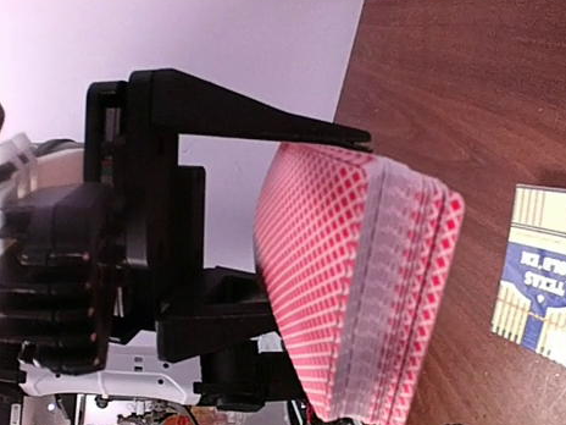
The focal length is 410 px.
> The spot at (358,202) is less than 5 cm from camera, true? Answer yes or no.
No
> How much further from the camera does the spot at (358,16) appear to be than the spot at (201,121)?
It's 36.1 cm farther away.
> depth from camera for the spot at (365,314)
8.6 cm.
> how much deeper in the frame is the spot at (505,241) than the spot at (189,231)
6.8 cm farther.
